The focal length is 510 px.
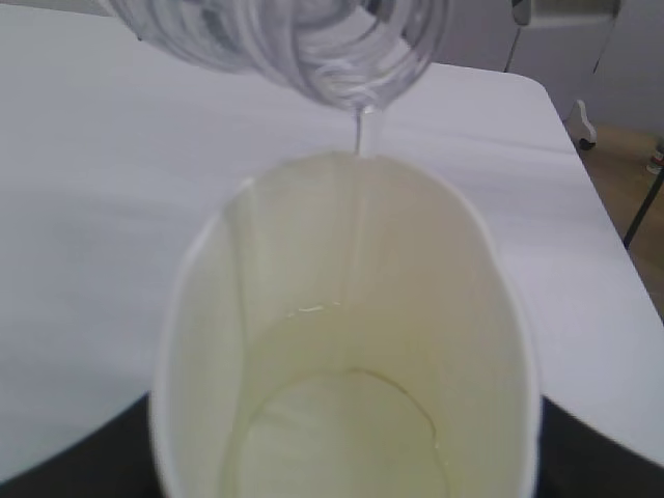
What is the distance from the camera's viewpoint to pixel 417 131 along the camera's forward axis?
0.40 m

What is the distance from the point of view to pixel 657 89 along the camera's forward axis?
6.132 feet

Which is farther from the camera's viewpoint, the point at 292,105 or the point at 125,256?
the point at 292,105

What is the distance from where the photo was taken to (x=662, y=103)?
1.91m

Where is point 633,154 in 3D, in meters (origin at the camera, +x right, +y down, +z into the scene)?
(1.134, -0.294, 1.938)

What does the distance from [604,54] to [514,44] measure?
0.34 metres

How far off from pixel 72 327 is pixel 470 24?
5.551 feet

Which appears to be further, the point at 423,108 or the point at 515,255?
the point at 423,108

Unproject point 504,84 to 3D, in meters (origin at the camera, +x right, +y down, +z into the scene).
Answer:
(0.167, -0.143, 0.498)

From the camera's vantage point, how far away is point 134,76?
1.403 feet

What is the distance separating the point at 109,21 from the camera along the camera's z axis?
1.703 ft

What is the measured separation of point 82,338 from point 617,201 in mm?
1799

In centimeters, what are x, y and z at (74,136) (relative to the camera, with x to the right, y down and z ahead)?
(-17.3, -6.4, 34.6)

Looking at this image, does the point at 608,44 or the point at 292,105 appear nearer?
the point at 292,105

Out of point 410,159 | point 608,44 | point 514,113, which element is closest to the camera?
point 410,159

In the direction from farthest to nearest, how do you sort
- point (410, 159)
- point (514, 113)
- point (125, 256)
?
point (514, 113)
point (410, 159)
point (125, 256)

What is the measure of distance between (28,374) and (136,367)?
4.1 centimetres

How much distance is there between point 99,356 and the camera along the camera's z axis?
0.21 metres

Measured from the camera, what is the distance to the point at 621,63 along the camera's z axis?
1800 mm

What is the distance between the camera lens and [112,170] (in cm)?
32.1

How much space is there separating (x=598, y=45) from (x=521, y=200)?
1.73 m

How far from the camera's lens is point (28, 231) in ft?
0.88

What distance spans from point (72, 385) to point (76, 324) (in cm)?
3.2
